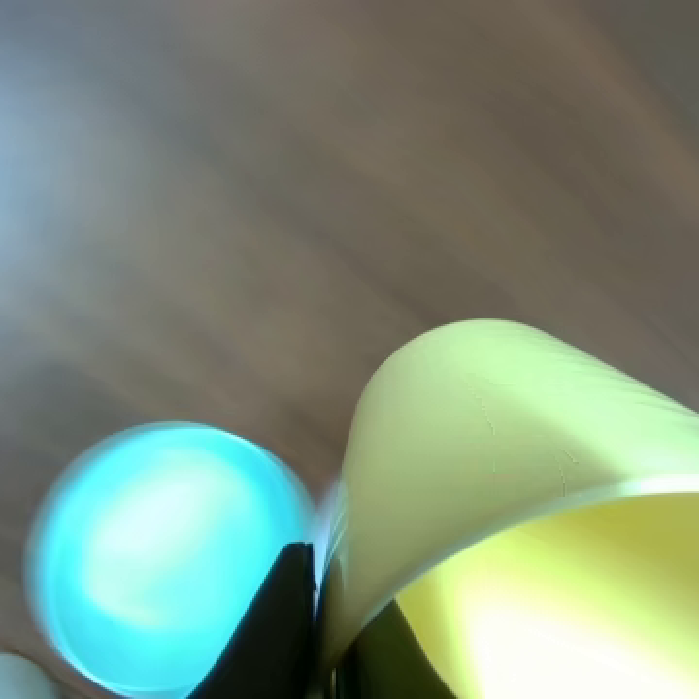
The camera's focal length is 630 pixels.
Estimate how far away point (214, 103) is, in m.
0.34
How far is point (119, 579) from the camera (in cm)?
31.4
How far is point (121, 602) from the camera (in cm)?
31.3
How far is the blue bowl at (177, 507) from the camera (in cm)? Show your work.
True size ~ 12.9 cm
Opposite edges: (70, 662), (234, 438)
Size in pixels = sqrt((234 - 70)**2 + (662 - 438)**2) = 278 px
Distance from the camera = focal length * true size / size in pixels = 630 * 12.9 / 278 = 29.2 cm
